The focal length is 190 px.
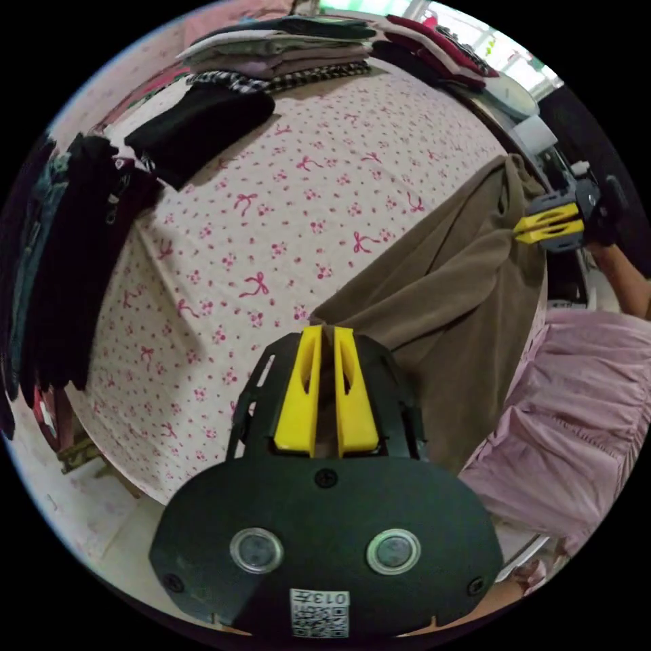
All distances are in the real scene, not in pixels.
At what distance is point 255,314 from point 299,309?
0.062 m

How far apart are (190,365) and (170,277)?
14.5 cm

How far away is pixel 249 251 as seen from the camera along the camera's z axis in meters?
0.252

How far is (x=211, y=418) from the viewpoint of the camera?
257 millimetres

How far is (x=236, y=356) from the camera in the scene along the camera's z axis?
25.8cm

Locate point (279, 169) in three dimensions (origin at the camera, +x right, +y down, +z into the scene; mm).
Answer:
(-80, -272, 248)

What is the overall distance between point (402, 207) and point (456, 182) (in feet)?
0.621

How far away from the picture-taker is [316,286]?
0.867 ft

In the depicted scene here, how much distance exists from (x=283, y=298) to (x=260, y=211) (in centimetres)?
14.4

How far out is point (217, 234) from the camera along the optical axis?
0.245 meters

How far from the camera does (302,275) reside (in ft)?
0.859

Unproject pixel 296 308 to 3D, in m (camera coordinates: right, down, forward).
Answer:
(-0.042, -0.032, 0.263)

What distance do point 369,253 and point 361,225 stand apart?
48mm

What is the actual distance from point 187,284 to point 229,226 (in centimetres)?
11.1

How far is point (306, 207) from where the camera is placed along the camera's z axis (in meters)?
0.257

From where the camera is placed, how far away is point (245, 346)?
258mm

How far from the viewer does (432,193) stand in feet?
0.905

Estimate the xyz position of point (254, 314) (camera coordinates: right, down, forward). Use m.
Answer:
(-0.102, -0.024, 0.258)
